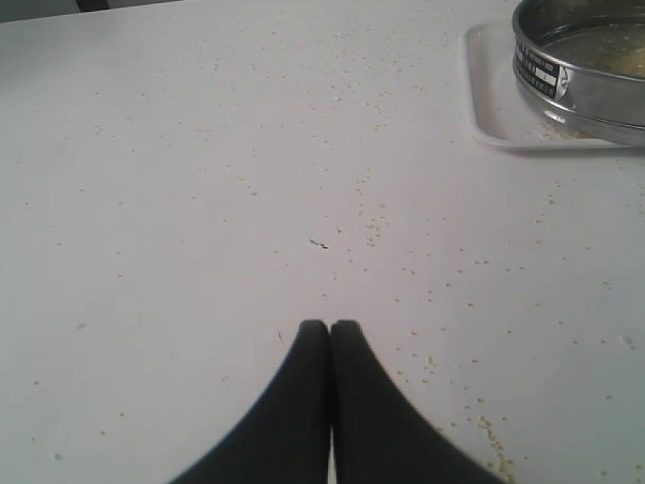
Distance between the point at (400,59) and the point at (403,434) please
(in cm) Approximately 46.1 centimetres.
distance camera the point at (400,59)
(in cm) 48.6 centimetres.
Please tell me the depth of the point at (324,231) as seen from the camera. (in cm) Estimated at 33.8 centimetres.
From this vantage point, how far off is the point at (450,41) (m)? Roughly 0.497 metres.
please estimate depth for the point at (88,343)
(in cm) The depth is 29.7 centimetres.
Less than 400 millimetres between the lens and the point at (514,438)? yes
